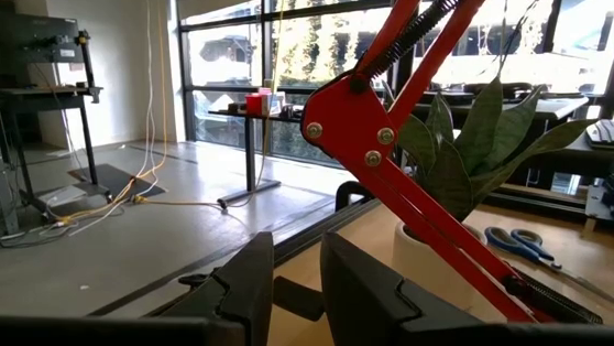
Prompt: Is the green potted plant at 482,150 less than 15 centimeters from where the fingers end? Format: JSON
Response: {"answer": false}

